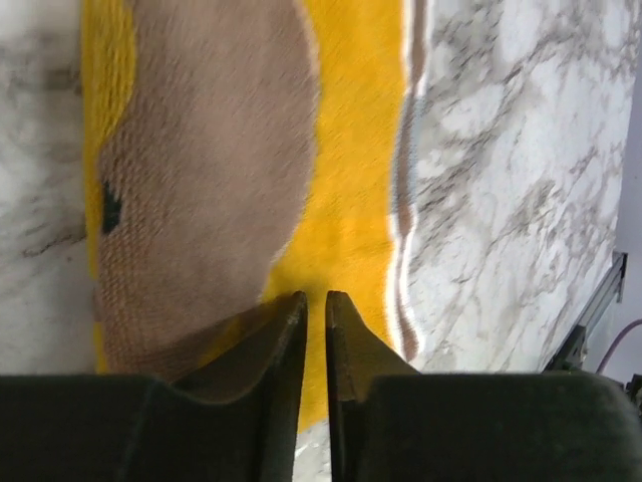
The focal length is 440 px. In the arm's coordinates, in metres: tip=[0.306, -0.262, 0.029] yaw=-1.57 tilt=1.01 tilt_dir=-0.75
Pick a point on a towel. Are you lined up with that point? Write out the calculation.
Towel: at (253, 95)
Spot straight below the gripper: (283, 290)
Error right in the image ≈ -0.021 m
Error up in the image ≈ 0.065 m
Image right, in the arm's axes = (cos(yaw), sin(yaw)) = (cos(-1.57), sin(-1.57)) = (0.001, -1.000)
Image up, in the arm's axes = (-sin(yaw), cos(yaw)) = (1.000, 0.001)
Move = error right · image right + error up · image up = -0.021 · (0.001, -1.000) + 0.065 · (1.000, 0.001) = (0.065, 0.021) m
New position = tip + move = (0.306, -0.262) + (0.065, 0.021) = (0.371, -0.241) m
Distance to move = √(0.065² + 0.021²) = 0.068 m
Lined up (within 0.02 m)? 0.068 ≥ 0.02, so no
